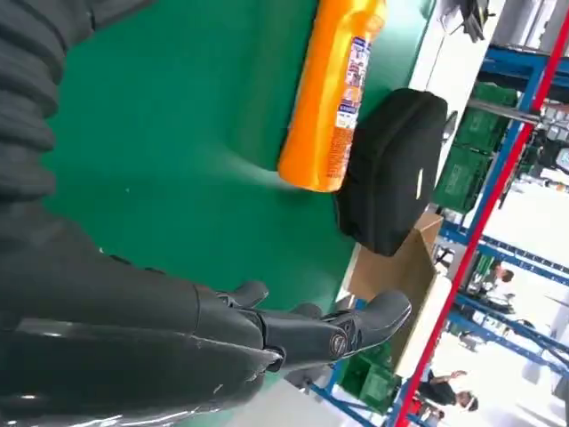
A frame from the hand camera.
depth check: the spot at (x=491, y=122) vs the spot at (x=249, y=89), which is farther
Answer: the spot at (x=491, y=122)
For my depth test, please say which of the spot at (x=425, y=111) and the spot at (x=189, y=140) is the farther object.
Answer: the spot at (x=425, y=111)
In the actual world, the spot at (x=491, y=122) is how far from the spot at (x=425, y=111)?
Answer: 2018mm
